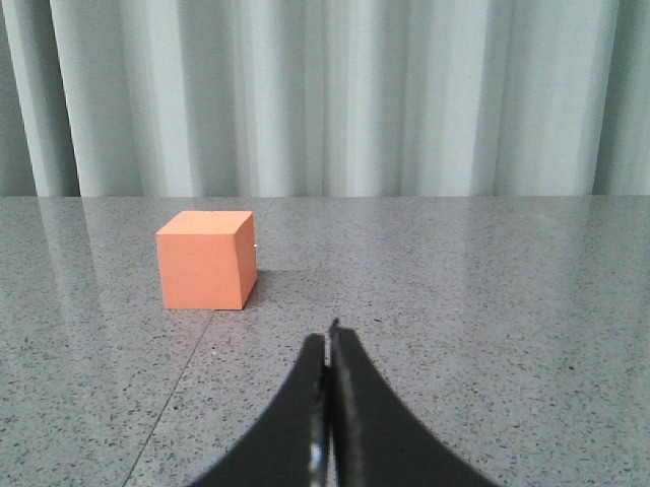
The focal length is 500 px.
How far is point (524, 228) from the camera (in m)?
0.56
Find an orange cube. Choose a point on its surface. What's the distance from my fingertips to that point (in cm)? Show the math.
Where the fingertips would meet: at (334, 368), depth ≈ 11.7 cm
Orange cube: at (206, 248), depth ≈ 37.0 cm
Forward = object depth - fingertip depth = 37.0 - 11.7 = 25.3 cm
Right of the fingertips ≈ -8.8 cm
Down from the fingertips ≈ -2.0 cm
Straight-line distance = sqrt(forward^2 + right^2 + down^2) = sqrt(25.3^2 + (-8.8)^2 + (-2.0)^2) = 26.9 cm
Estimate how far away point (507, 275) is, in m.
0.44
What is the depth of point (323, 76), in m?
0.68
